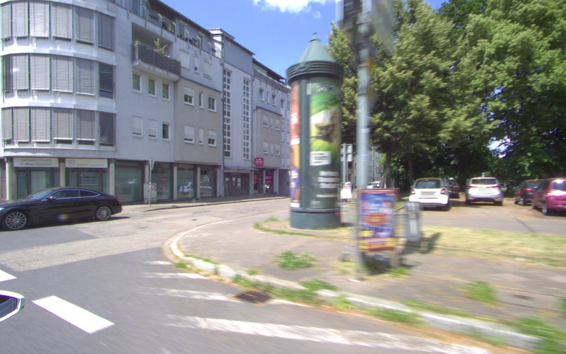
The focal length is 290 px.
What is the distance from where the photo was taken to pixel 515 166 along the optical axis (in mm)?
23409

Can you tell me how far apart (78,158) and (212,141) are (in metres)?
9.58

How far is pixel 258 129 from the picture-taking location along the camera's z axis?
3080 cm

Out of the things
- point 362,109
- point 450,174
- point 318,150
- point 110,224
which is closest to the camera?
point 362,109

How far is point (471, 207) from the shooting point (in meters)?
15.6

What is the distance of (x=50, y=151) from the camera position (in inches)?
640

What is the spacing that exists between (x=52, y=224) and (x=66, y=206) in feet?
2.67

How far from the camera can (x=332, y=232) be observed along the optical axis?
290 inches

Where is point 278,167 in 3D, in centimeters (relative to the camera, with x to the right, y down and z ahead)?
(-52, -105, 3374)

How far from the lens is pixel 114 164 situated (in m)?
17.8

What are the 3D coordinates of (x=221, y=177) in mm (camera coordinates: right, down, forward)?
(-5473, 8, 26163)

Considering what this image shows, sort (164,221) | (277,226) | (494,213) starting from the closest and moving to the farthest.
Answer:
(277,226)
(164,221)
(494,213)

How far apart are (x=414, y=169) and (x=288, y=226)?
96.9ft

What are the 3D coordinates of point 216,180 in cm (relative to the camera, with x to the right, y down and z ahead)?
(-595, 33, 2607)

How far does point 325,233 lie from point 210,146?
18662 millimetres

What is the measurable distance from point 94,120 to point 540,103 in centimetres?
3530

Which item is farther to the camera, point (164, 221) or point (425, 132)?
point (425, 132)

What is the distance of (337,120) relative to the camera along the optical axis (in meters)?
8.10

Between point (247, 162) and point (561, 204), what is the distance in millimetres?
23260

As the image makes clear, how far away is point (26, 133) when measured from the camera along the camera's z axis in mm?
16126

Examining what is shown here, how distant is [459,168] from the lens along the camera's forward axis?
3282 centimetres

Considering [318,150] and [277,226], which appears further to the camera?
[277,226]

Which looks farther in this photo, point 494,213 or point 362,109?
point 494,213
